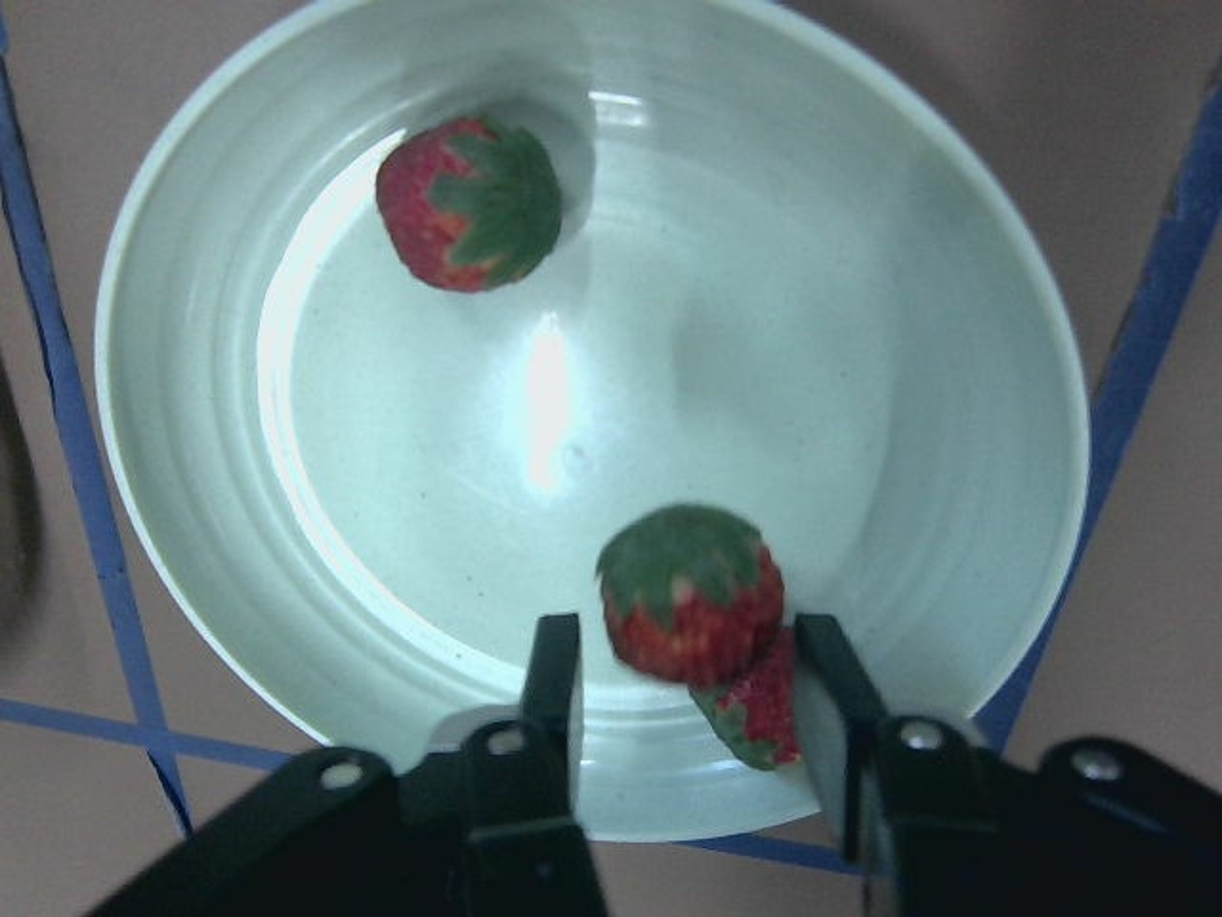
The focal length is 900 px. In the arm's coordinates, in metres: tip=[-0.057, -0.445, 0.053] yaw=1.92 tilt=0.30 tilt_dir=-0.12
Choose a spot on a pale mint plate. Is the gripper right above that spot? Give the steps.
Pale mint plate: at (791, 319)
Going straight down, the gripper lands at: (701, 596)
Error right in the picture ~ 0.015 m
Error up in the picture ~ 0.049 m
Picture right, in the arm's axes = (cos(yaw), sin(yaw)) = (cos(1.92), sin(1.92)) = (-0.342, 0.940)
Picture up, in the arm's axes = (-sin(yaw), cos(yaw)) = (-0.940, -0.342)
Move = error right * picture right + error up * picture up = 0.015 * (-0.342, 0.940) + 0.049 * (-0.940, -0.342) = (-0.051, -0.003) m
Goal = tip + move = (-0.057, -0.445) + (-0.051, -0.003) = (-0.108, -0.448) m
Length of the move = sqrt((-0.051)**2 + (-0.003)**2) = 0.051 m
Lined up (within 0.02 m)? 0.051 >= 0.02, so no
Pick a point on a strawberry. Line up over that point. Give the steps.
Strawberry: at (468, 191)
Going straight down, the gripper lands at: (701, 596)
Error right in the picture ~ -0.041 m
Error up in the picture ~ 0.079 m
Picture right, in the arm's axes = (cos(yaw), sin(yaw)) = (cos(1.92), sin(1.92)) = (-0.342, 0.940)
Picture up, in the arm's axes = (-sin(yaw), cos(yaw)) = (-0.940, -0.342)
Move = error right * picture right + error up * picture up = -0.041 * (-0.342, 0.940) + 0.079 * (-0.940, -0.342) = (-0.060, -0.066) m
Goal = tip + move = (-0.057, -0.445) + (-0.060, -0.066) = (-0.117, -0.511) m
Length of the move = sqrt((-0.060)**2 + (-0.066)**2) = 0.089 m
Lined up already (within 0.02 m)? 0.089 >= 0.02, so no
